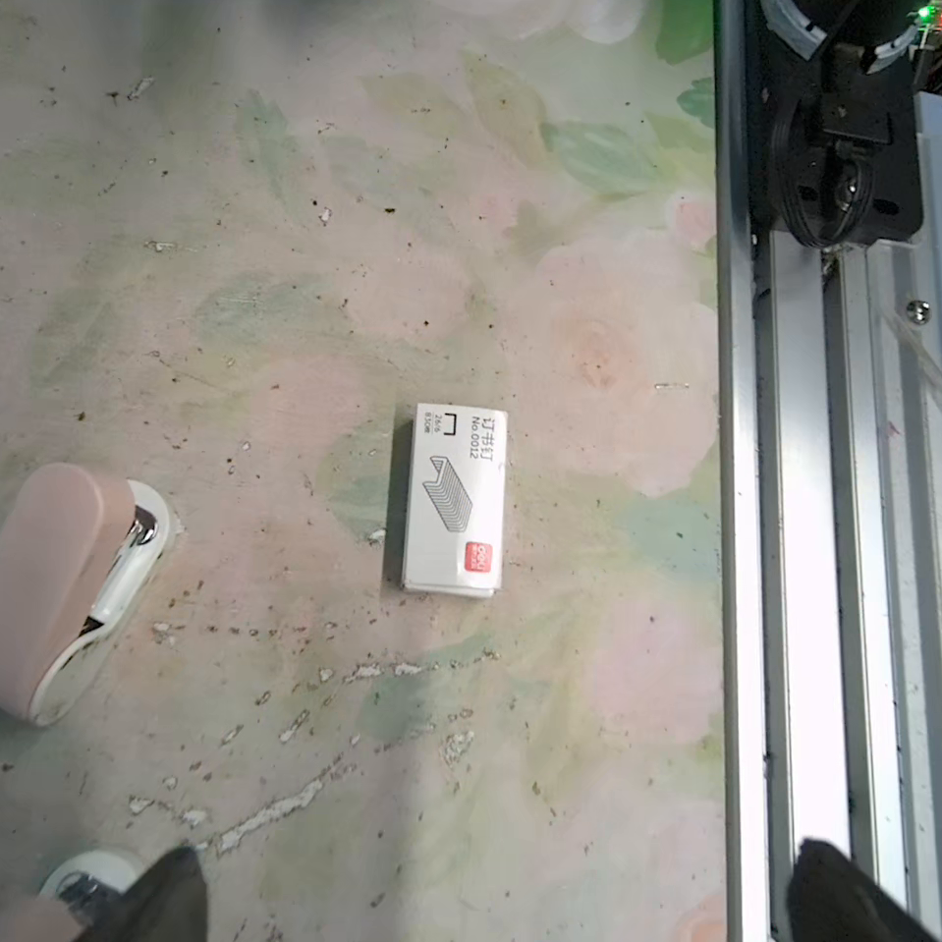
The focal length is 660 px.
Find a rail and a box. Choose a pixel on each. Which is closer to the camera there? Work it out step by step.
Rail: pixel (800, 562), depth: about 23.9 cm
Box: pixel (453, 502), depth: about 20.7 cm
Compare the depths: 20.7 < 23.9
Closer to the camera: box
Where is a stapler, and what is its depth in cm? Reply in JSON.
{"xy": [47, 591], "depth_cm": 16.4}
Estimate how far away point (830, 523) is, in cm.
24.4
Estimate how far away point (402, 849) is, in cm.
20.0
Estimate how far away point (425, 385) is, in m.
0.231
